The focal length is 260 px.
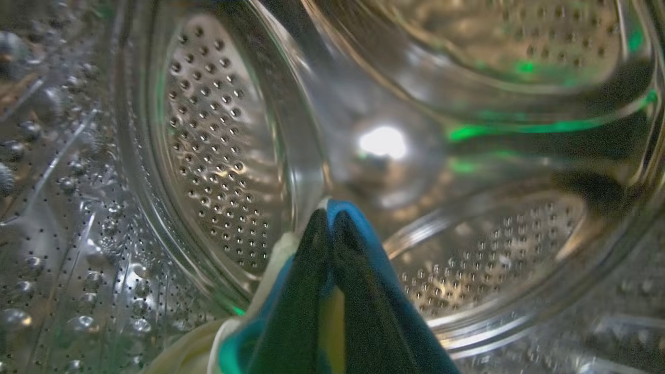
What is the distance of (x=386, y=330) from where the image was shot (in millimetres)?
54
